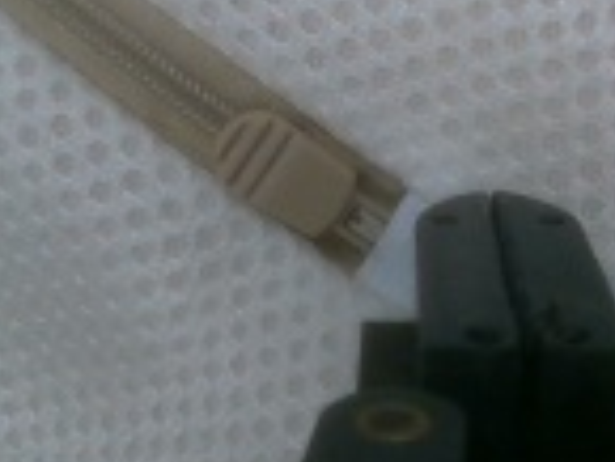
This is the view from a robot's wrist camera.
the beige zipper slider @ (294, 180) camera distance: 101 mm
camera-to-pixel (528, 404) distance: 72 mm
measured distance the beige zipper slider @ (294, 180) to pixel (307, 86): 13 mm
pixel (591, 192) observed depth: 92 mm
